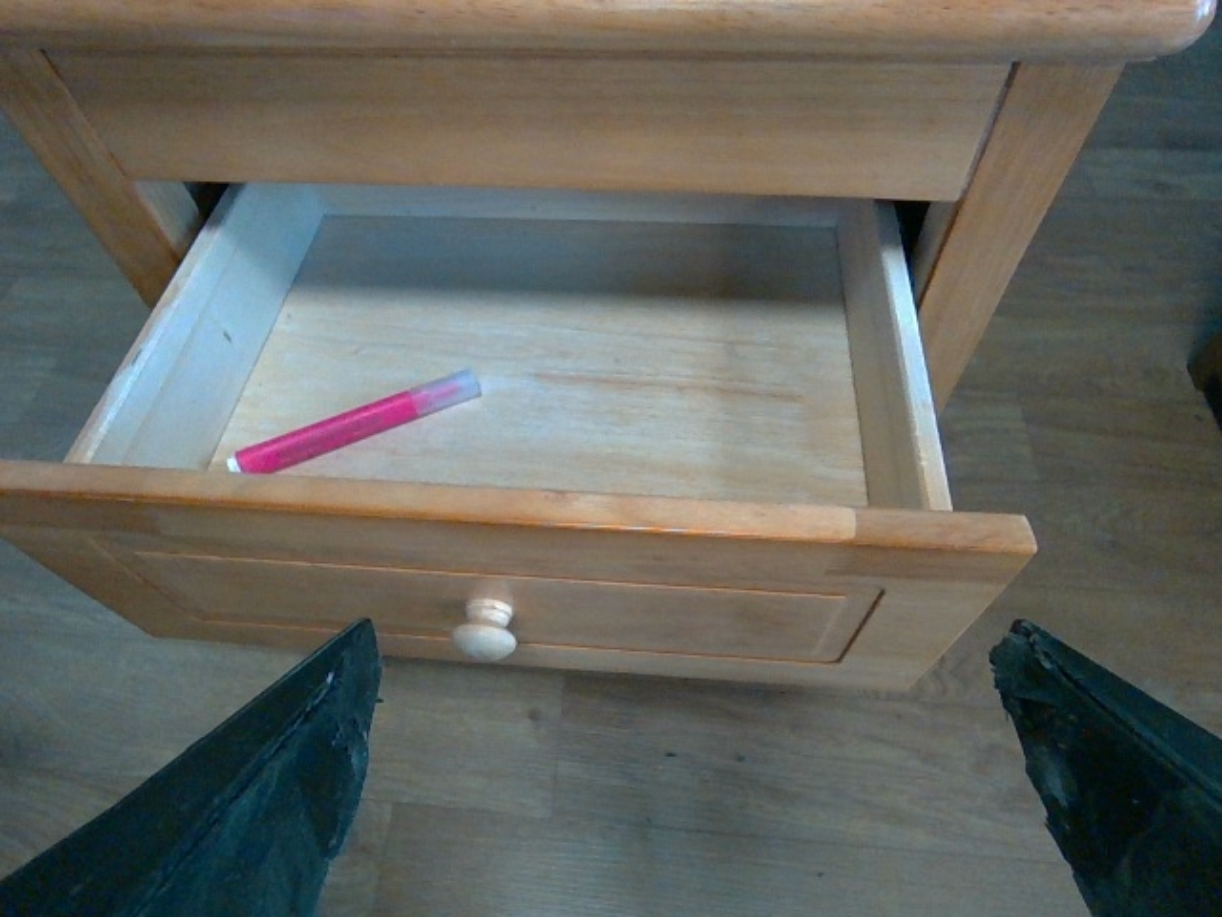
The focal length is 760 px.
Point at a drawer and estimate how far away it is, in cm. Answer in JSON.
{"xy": [694, 476], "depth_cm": 37.9}
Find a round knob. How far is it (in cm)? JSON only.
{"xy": [485, 640], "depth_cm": 28.6}
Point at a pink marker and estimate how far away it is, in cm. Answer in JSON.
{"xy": [277, 453], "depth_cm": 38.1}
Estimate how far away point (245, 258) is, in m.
0.406
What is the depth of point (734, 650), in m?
0.317
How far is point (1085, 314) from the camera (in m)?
0.825
